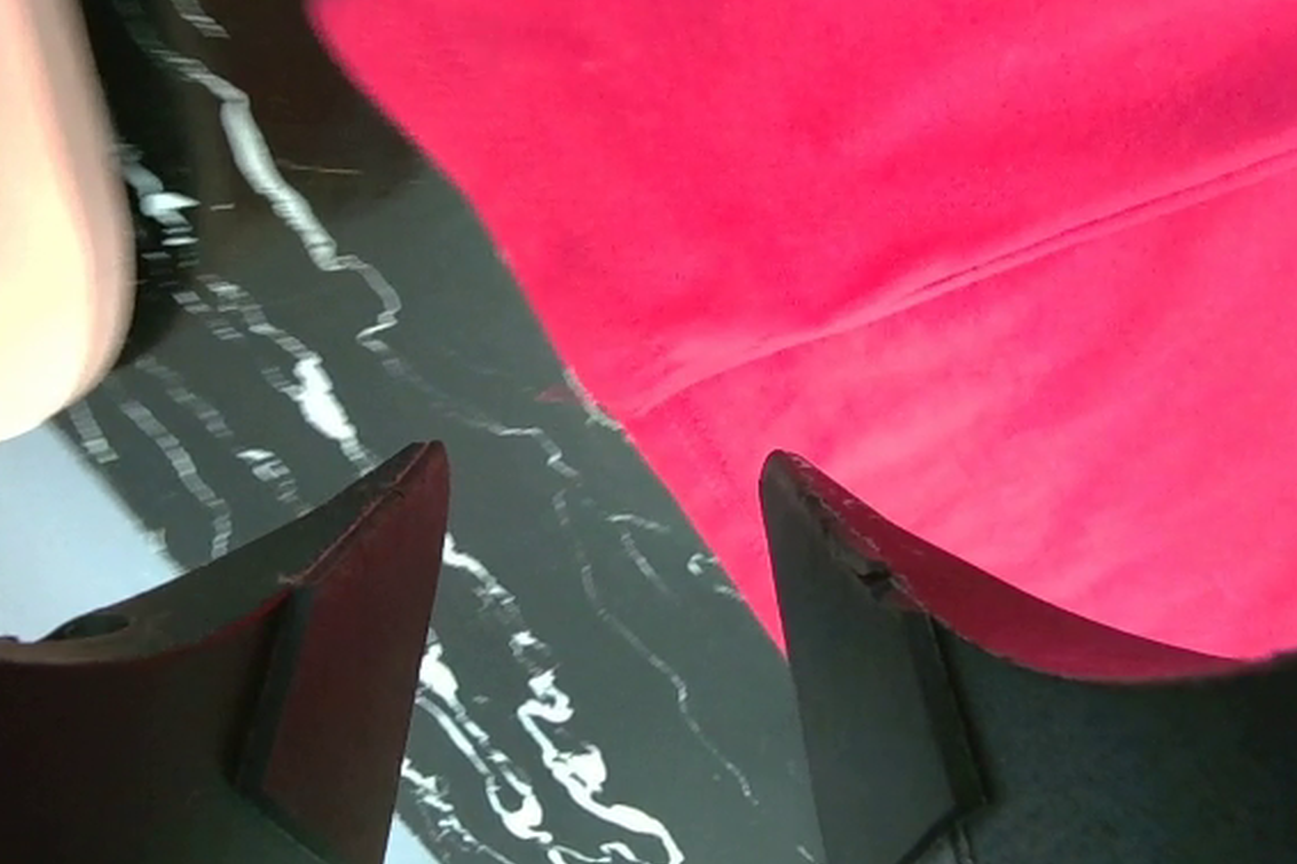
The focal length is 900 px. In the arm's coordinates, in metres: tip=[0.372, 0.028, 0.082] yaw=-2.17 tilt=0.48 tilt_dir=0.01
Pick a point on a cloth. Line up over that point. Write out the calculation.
Cloth: at (890, 134)
Where the gripper would land: (690, 308)
Offset right in the image: about 0.038 m
Offset up in the image: about 0.043 m
Image right, in the arm's axes = (cos(yaw), sin(yaw)) = (cos(-2.17), sin(-2.17)) = (-0.564, -0.826)
Image up, in the arm's axes = (-sin(yaw), cos(yaw)) = (0.826, -0.564)
Move = offset right * image right + offset up * image up = 0.038 * (-0.564, -0.826) + 0.043 * (0.826, -0.564) = (0.014, -0.056) m
Goal = tip + move = (0.372, 0.028) + (0.014, -0.056) = (0.386, -0.028) m
Distance to move = sqrt(0.014^2 + (-0.056)^2) = 0.058 m
Lined up already (within 0.02 m)? 0.058 >= 0.02, so no
